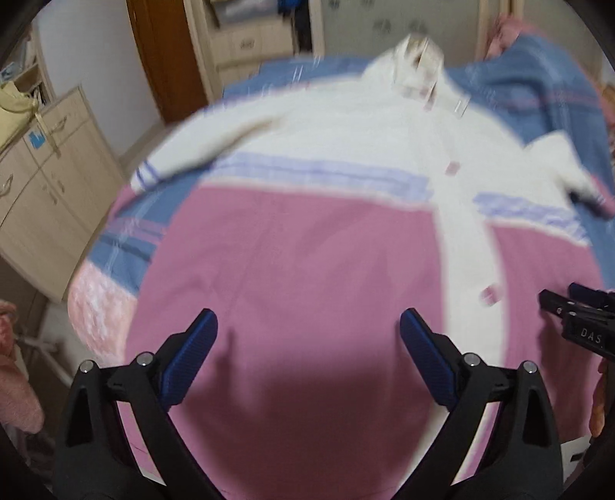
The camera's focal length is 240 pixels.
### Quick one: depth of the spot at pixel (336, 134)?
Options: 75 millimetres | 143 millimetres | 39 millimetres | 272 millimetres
272 millimetres

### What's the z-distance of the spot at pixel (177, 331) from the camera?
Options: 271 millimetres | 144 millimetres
144 millimetres

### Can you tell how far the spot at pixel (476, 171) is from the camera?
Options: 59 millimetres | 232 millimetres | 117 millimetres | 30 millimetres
232 millimetres

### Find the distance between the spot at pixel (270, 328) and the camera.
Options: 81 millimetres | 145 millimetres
145 millimetres

